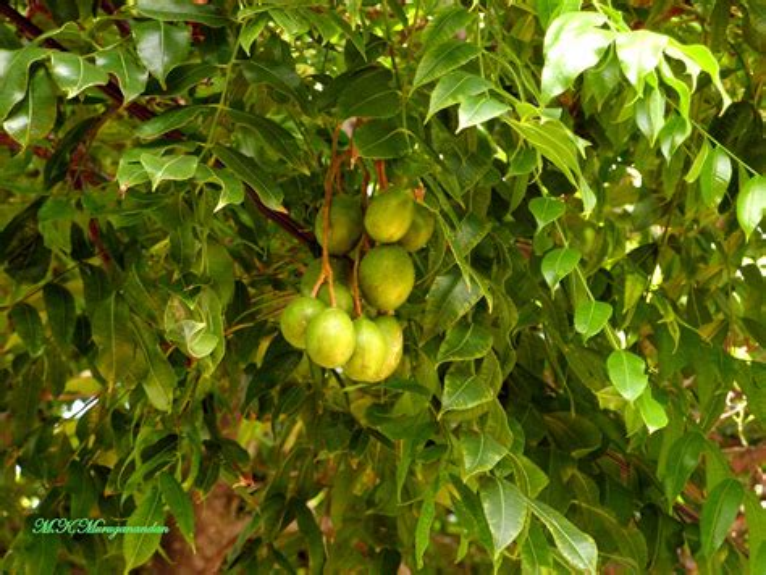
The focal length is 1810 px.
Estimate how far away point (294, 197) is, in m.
1.24
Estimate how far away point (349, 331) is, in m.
1.03
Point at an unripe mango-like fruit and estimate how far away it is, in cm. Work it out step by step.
Position in the image: (366, 351)
Edge pixels: (362, 380), (370, 320)
Size in the image = sqrt((370 - 362)^2 + (380 - 320)^2) = 61 px
Real size: about 3.5 cm
Distance from the camera = focal length * real size / size in the image = 1810 * 3.5 / 61 = 103.9 cm
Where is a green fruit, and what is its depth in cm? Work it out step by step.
Position in the image: (387, 277)
Edge pixels: (385, 310), (388, 246)
Size in the image = sqrt((388 - 385)^2 + (310 - 246)^2) = 64 px
Real size: about 3.8 cm
Distance from the camera = focal length * real size / size in the image = 1810 * 3.8 / 64 = 107.5 cm
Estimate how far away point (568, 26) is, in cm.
91.2
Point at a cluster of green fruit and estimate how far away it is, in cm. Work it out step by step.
Position in the image: (375, 286)
Edge pixels: (332, 367), (395, 189)
Size in the image = sqrt((395 - 332)^2 + (367 - 189)^2) = 189 px
Real size: about 11.1 cm
Distance from the camera = focal length * real size / size in the image = 1810 * 11.1 / 189 = 106.3 cm
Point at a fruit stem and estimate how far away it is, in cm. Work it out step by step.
Position in the image: (327, 220)
Edge pixels: (330, 306), (338, 125)
Size in the image = sqrt((338 - 330)^2 + (306 - 125)^2) = 181 px
Real size: about 11.0 cm
Distance from the camera = focal length * real size / size in the image = 1810 * 11.0 / 181 = 110.0 cm
